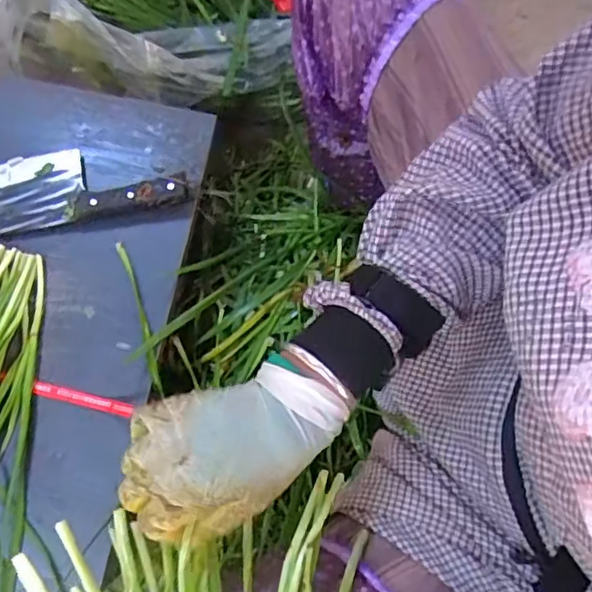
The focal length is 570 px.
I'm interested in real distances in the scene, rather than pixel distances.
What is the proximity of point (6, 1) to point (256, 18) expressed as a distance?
32.3 centimetres

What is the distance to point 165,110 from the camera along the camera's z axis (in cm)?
64.1

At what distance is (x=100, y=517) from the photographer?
52.1 cm

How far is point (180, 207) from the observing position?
608 millimetres

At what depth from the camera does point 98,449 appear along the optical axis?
540 mm

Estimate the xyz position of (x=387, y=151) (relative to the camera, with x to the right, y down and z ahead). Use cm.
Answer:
(8.5, -13.5, 54.7)

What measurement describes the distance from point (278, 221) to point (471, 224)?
378mm

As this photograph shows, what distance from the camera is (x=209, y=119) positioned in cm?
64.7

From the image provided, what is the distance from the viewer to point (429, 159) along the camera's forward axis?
40.6 centimetres

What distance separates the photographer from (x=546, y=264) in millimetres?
305

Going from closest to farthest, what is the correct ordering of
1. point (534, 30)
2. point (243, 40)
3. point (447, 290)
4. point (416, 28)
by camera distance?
point (447, 290), point (416, 28), point (243, 40), point (534, 30)

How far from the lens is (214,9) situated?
781mm

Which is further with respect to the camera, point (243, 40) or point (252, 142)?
point (252, 142)

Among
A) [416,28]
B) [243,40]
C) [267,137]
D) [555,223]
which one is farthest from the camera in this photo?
[267,137]

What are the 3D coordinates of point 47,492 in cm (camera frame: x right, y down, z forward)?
(-24.0, 19.0, 53.3)

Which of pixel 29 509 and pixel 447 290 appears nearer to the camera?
pixel 447 290

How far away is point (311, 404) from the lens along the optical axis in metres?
0.344

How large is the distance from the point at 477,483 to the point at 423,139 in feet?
0.990

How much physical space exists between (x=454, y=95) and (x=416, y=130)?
0.142ft

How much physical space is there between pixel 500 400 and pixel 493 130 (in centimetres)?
18.0

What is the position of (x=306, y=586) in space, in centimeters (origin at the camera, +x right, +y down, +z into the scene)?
(0.6, 18.3, 35.1)

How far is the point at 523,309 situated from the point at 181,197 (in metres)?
0.393

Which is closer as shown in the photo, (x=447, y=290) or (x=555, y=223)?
(x=555, y=223)
